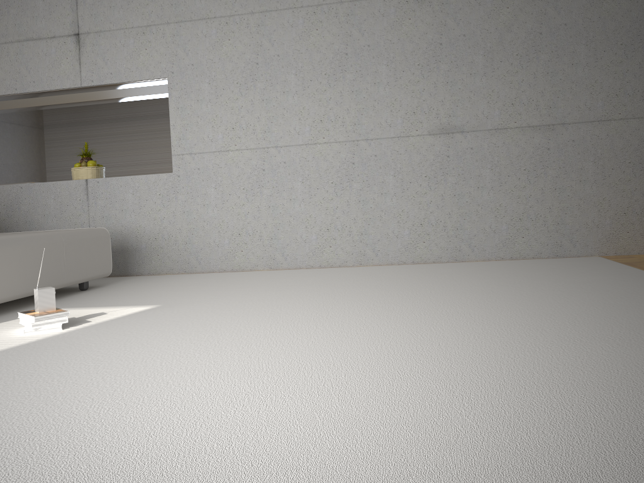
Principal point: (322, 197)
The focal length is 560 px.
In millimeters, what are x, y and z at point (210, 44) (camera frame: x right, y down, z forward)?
(-1095, -1500, 5483)

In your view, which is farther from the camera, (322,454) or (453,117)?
(453,117)

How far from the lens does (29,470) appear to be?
53.9 inches

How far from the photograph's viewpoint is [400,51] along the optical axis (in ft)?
17.0

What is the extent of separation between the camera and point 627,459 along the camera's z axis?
48.7 inches

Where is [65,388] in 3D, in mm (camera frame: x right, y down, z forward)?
(-924, 692, 2005)

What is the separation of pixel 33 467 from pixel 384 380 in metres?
1.05

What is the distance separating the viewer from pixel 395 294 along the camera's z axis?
359cm

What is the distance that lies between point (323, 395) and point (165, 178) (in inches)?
165

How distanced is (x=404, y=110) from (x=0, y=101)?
4.45m

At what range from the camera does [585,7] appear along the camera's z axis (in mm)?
4907

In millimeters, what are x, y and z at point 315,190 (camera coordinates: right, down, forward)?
(-63, -65, 5308)

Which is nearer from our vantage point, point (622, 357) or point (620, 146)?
point (622, 357)

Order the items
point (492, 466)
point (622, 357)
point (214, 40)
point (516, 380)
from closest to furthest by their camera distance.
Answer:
point (492, 466) → point (516, 380) → point (622, 357) → point (214, 40)

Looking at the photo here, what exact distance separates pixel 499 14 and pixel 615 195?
1.91 meters

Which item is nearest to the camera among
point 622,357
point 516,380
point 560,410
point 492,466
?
point 492,466

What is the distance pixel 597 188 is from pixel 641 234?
54 centimetres

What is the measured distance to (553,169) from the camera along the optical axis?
4951 millimetres

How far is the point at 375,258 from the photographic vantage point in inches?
205

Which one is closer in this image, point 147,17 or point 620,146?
point 620,146

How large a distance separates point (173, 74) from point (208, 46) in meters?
0.45

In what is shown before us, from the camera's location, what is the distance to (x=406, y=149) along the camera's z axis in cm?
516

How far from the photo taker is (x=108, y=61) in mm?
5665
